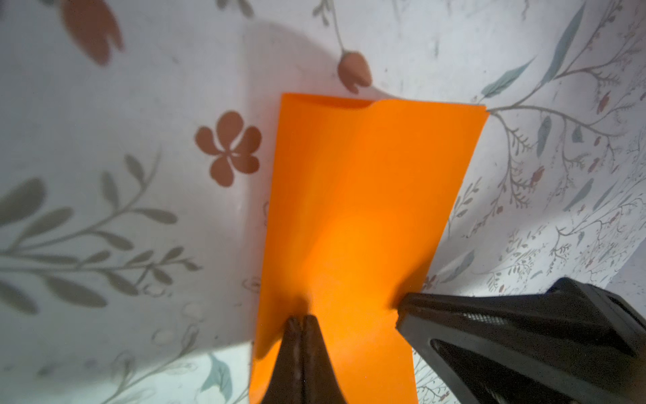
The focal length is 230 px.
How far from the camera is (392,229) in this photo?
3.77 inches

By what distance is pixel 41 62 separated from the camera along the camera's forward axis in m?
0.039

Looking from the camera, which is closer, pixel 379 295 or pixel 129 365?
pixel 129 365

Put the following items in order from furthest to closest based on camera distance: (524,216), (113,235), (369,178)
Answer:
(524,216) > (369,178) > (113,235)

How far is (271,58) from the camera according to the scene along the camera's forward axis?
53mm

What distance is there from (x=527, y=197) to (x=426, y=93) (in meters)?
0.120

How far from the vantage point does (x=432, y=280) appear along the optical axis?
132mm

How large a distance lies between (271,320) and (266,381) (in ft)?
0.123

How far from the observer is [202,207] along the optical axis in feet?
0.199

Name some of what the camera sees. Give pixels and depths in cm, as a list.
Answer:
- paper (367, 210): 8.4 cm

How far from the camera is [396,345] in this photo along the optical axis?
14.1 centimetres

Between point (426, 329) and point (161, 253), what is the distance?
0.118m

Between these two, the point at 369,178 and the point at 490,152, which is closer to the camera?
the point at 369,178

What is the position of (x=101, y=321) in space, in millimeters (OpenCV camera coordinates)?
(-56, 31, 62)

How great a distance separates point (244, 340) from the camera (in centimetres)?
8.8

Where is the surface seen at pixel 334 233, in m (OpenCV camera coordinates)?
(0.011, 0.011, 0.082)

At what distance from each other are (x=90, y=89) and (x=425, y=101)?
90mm

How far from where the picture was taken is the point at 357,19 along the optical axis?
5.7 centimetres
